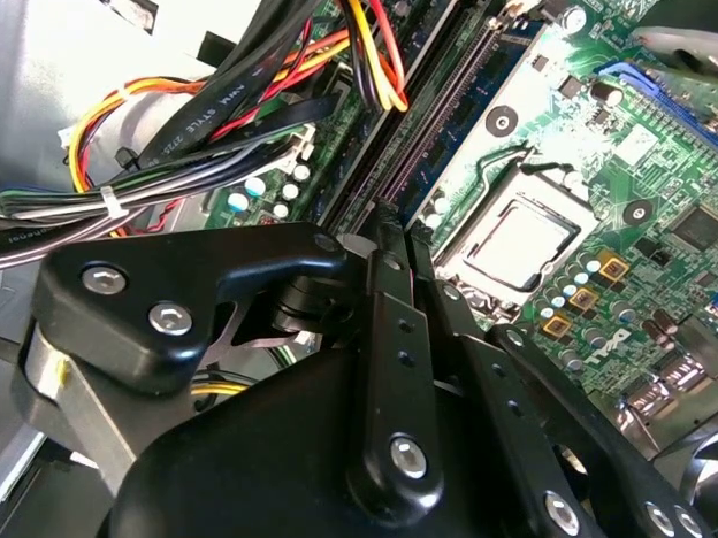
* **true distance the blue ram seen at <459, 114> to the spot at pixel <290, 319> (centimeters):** 10.2
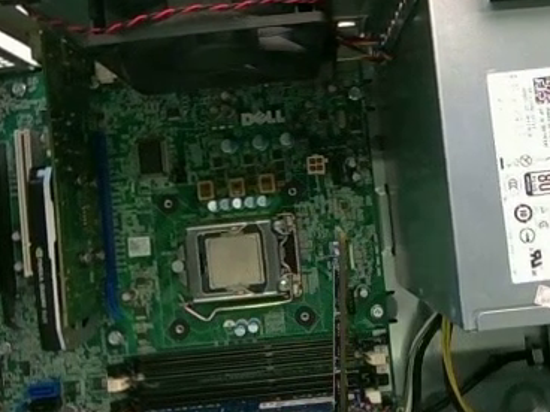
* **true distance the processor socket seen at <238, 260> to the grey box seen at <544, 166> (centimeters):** 19.0
